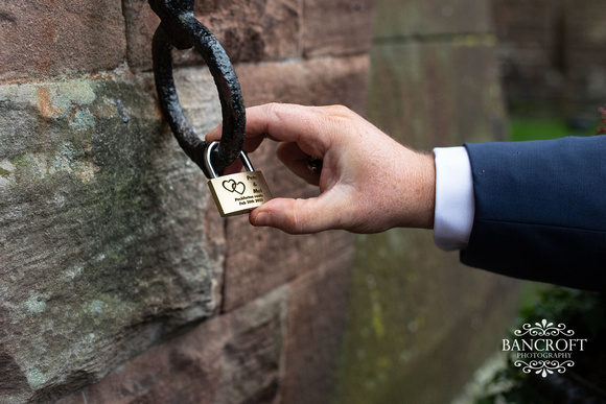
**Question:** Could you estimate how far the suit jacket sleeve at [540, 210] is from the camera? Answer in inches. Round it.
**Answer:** about 24 inches

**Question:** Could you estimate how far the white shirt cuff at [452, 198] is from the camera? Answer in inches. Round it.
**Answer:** about 24 inches

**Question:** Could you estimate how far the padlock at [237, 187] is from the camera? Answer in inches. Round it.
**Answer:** about 22 inches

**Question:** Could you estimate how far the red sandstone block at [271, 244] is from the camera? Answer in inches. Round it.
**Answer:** about 31 inches

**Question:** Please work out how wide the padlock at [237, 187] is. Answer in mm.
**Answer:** about 37 millimetres

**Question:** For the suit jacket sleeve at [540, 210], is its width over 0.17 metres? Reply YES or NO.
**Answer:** NO

